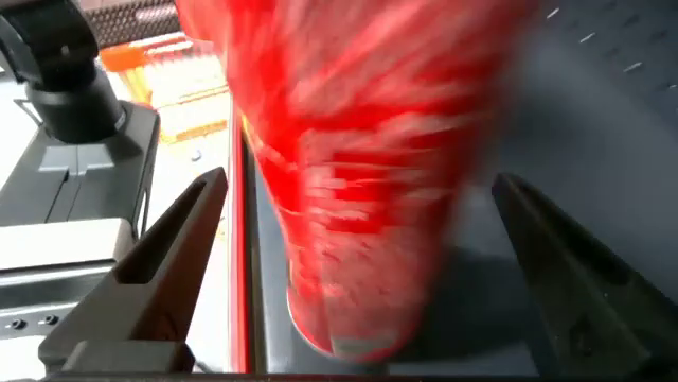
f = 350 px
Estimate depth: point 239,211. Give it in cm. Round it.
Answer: 22 centimetres
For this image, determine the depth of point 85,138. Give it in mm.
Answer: 402 millimetres
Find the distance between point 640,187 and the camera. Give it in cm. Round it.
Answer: 22 centimetres
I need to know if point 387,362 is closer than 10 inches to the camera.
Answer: Yes
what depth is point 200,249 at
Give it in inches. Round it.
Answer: 4 inches
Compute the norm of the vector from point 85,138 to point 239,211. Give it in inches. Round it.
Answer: 12 inches
